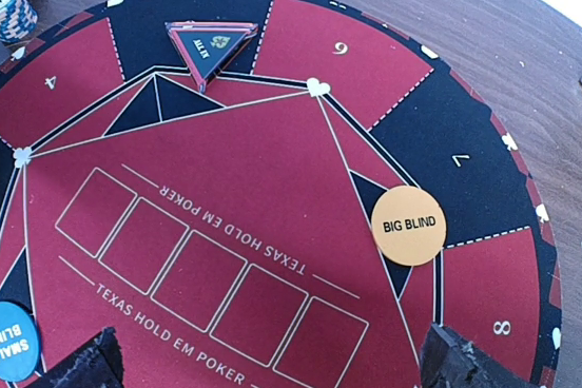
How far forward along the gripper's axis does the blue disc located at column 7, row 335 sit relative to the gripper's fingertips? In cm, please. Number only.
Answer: 3.6
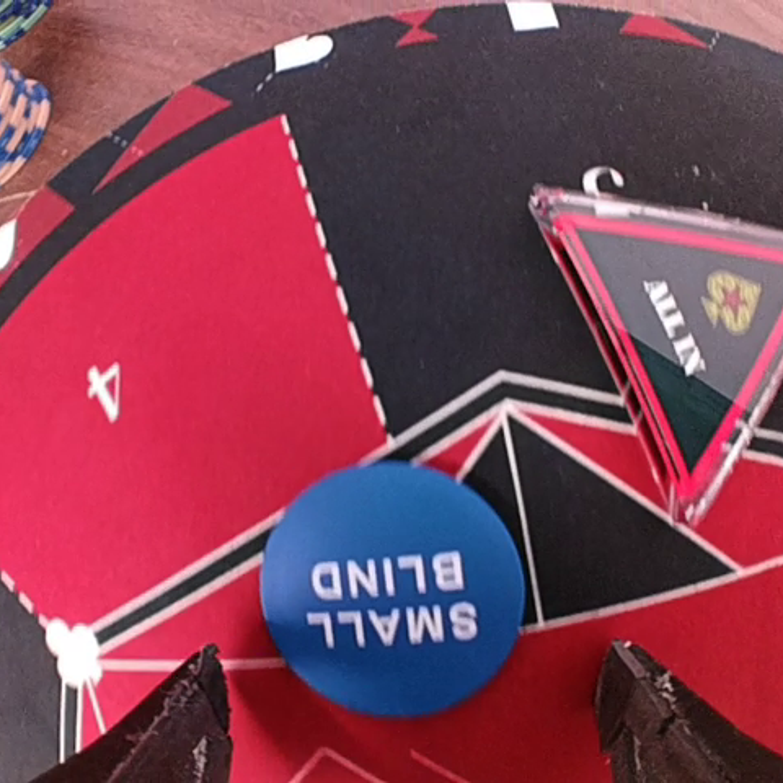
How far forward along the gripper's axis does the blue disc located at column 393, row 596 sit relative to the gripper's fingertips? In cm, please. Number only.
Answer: 0.9
